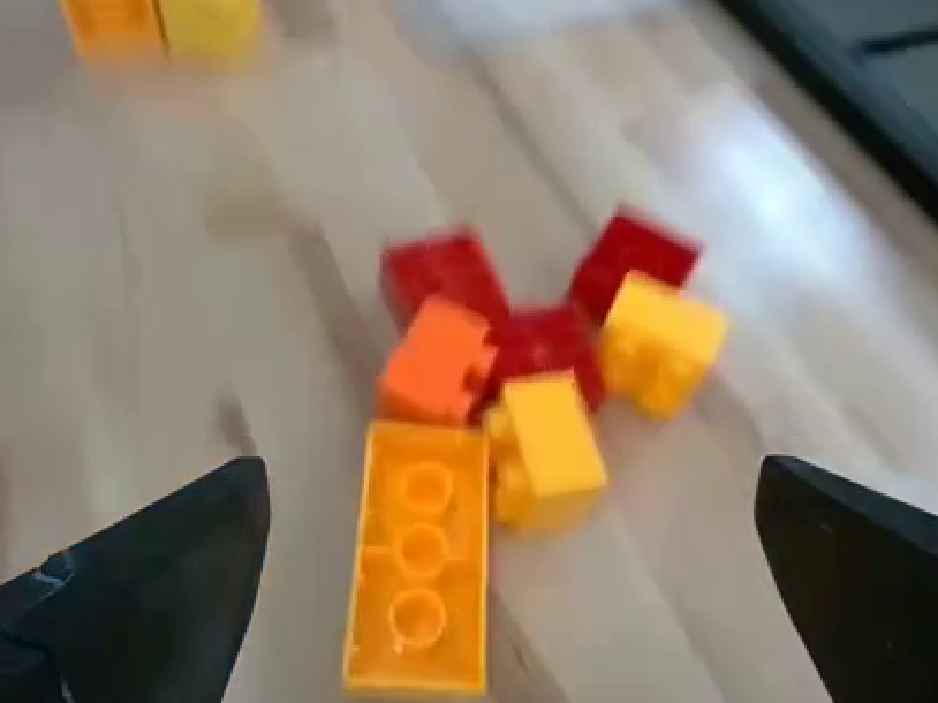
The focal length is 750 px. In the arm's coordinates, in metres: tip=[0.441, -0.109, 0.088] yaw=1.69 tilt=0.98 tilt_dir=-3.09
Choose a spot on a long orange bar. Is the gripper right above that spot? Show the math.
Long orange bar: at (415, 554)
Going straight down, the gripper lands at: (474, 640)
Gap right in the picture ≈ -0.014 m
Gap up in the picture ≈ 0.021 m
Picture right, in the arm's axes = (cos(yaw), sin(yaw)) = (cos(1.69), sin(1.69)) = (-0.119, 0.993)
Picture up, in the arm's axes = (-sin(yaw), cos(yaw)) = (-0.993, -0.119)
Move = gap right × picture right + gap up × picture up = -0.014 × (-0.119, 0.993) + 0.021 × (-0.993, -0.119) = (-0.019, -0.016) m
Goal = tip + move = (0.441, -0.109) + (-0.019, -0.016) = (0.422, -0.125) m
Distance to move = √((-0.019)² + (-0.016)²) = 0.025 m
Lined up (within 0.02 m)? 0.025 ≥ 0.02, so no
